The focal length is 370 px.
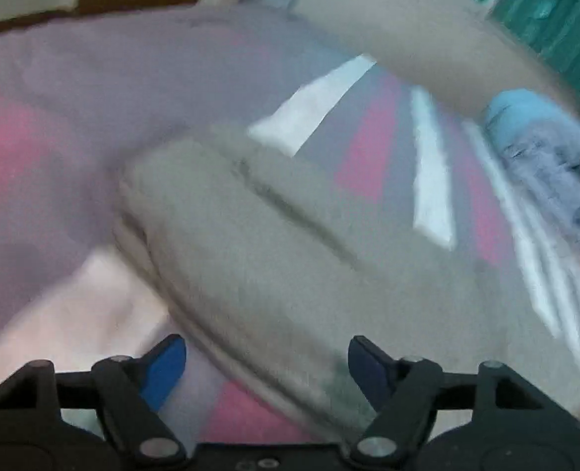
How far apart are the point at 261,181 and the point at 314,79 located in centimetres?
44.7

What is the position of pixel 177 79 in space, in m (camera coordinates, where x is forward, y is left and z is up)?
(0.382, 0.125, 0.179)

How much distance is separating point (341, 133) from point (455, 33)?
1.398 meters

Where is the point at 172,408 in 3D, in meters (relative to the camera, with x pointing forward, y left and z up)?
(0.149, 0.053, -0.078)

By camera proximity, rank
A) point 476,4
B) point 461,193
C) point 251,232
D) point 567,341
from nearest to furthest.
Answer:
point 251,232 → point 567,341 → point 461,193 → point 476,4

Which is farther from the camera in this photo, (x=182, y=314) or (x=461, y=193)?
(x=461, y=193)

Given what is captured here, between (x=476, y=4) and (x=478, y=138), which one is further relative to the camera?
(x=476, y=4)

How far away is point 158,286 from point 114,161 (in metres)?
0.114

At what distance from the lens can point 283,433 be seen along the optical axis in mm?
162

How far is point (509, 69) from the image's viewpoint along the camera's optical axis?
55.09 inches

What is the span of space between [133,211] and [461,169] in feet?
1.996

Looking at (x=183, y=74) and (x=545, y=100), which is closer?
(x=183, y=74)

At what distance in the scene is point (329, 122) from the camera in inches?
18.99

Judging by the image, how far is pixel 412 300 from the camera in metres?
0.243

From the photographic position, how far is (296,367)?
0.175 metres

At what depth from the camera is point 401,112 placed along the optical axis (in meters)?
0.719

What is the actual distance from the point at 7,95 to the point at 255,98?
0.284 m

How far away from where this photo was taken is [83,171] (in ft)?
0.727

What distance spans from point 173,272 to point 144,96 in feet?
0.769

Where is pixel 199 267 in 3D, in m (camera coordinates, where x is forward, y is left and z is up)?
(0.176, 0.044, -0.015)

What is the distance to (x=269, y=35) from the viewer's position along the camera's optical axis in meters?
0.731

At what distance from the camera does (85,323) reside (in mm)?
156

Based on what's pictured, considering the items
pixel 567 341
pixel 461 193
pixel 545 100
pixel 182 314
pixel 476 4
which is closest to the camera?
pixel 182 314
